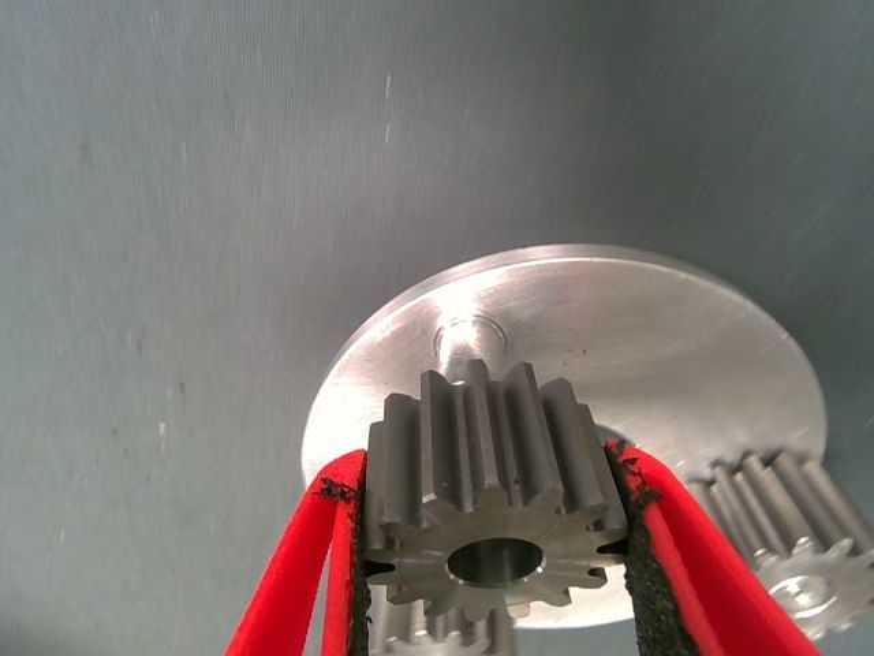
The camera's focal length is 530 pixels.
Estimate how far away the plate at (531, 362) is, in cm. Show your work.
True span: about 11.8 cm
Edge pixels: (333, 363), (807, 362)
Span in the image = sqrt((807 - 333)^2 + (363 - 362)^2) = 474 px
Distance from the camera = focal length * true span / span in the image = 530 * 11.8 / 474 = 13.2 cm
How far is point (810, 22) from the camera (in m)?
0.092
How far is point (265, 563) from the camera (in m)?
0.179
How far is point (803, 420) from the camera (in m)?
0.136
